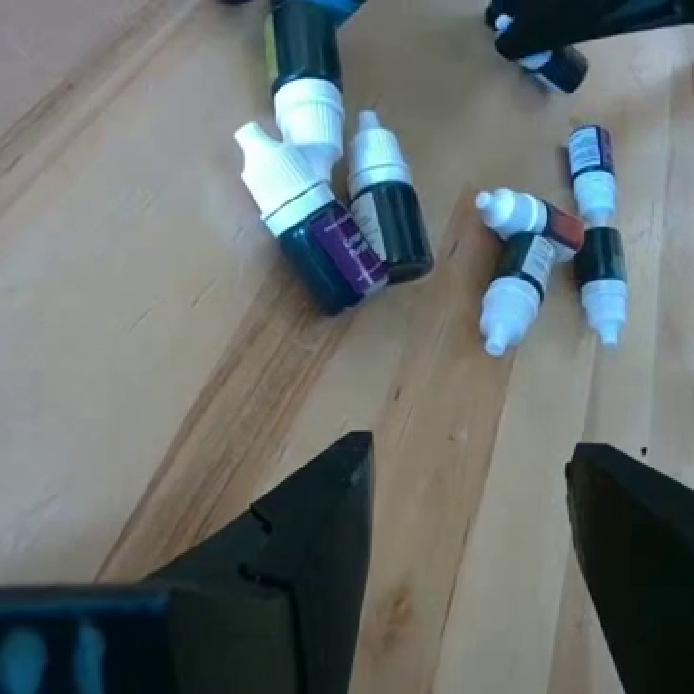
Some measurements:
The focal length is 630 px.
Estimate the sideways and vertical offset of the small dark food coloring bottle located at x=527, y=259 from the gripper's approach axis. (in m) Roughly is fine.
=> right 0.02 metres / up 0.02 metres
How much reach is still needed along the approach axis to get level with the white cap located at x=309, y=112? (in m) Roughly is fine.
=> 0.04 metres
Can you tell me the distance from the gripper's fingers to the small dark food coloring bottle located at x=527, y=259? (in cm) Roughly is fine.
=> 7 centimetres
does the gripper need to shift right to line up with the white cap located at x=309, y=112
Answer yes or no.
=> no
